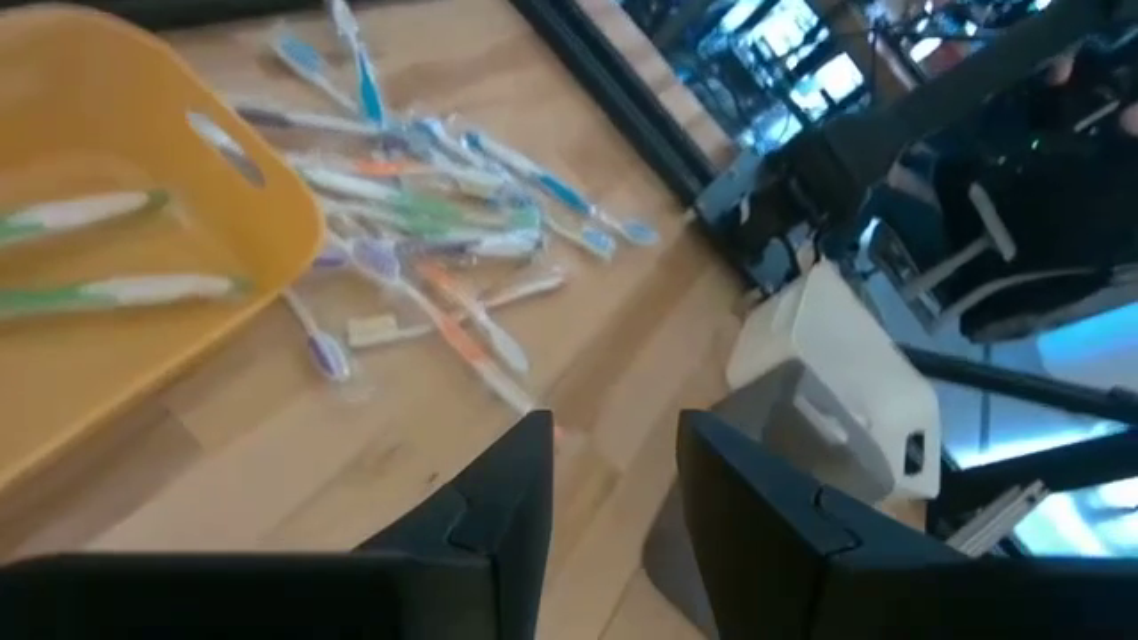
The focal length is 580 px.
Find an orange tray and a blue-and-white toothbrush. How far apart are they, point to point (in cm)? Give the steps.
Orange tray: at (100, 89), depth ≈ 25.9 cm
Blue-and-white toothbrush: at (633, 230), depth ≈ 53.0 cm
Gap across the image ≈ 27.2 cm
Depth gap = 53.0 − 25.9 = 27.1 cm
Distance = √(gap across the image² + depth gap²) = √(27.2² + 27.1²) = 38.4 cm
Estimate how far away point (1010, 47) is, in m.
0.476
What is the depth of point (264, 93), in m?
0.367
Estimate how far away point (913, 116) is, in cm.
49.4
